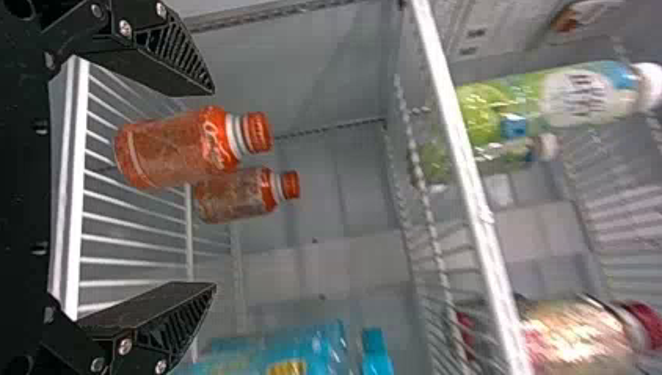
Who's farther from the camera here, the spot at pixel (x=425, y=336) or the spot at pixel (x=377, y=145)?
=> The spot at pixel (x=377, y=145) is the more distant one.
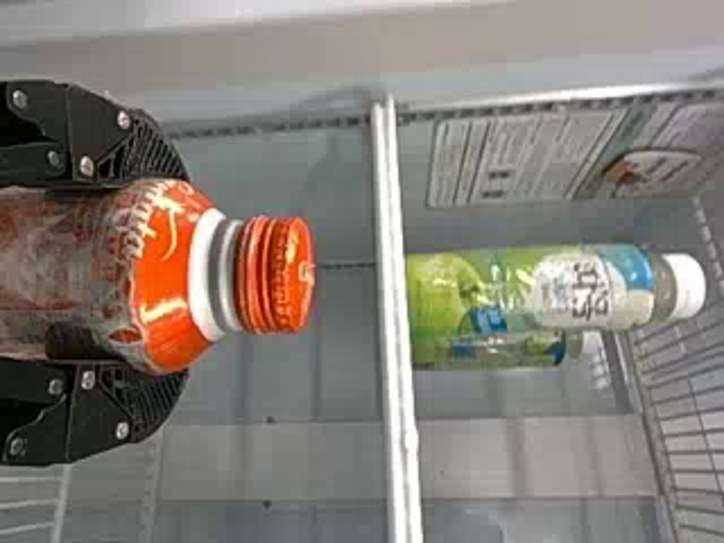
Who's farther from the camera here, the spot at pixel (x=630, y=487) or the spot at pixel (x=197, y=105)?
=> The spot at pixel (x=630, y=487) is the more distant one.
